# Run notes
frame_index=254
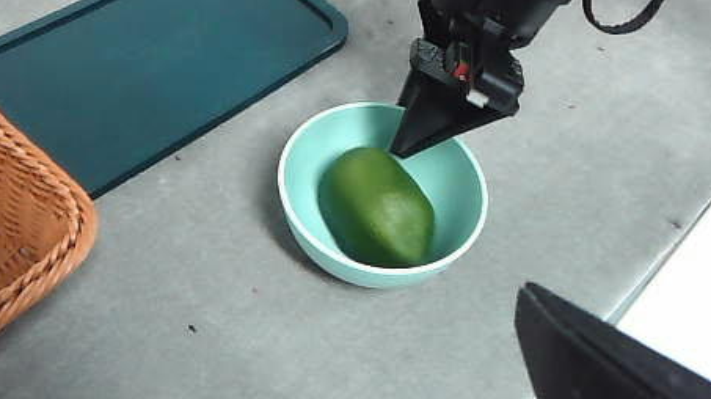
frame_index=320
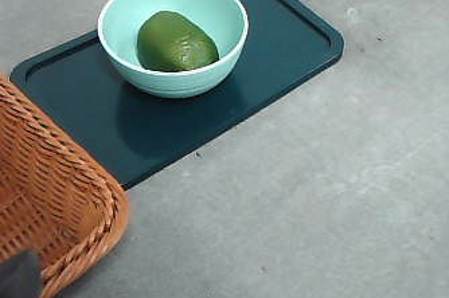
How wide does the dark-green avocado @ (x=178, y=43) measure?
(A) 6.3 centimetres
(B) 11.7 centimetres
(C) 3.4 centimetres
(A) 6.3 centimetres
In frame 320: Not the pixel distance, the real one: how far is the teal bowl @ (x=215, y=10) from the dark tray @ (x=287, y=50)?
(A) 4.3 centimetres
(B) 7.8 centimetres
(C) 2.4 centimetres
(B) 7.8 centimetres
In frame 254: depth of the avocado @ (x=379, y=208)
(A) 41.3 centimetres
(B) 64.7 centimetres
(A) 41.3 centimetres
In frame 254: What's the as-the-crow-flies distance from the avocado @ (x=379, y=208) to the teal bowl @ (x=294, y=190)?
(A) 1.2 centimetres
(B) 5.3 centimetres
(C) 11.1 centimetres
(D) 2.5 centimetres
(B) 5.3 centimetres
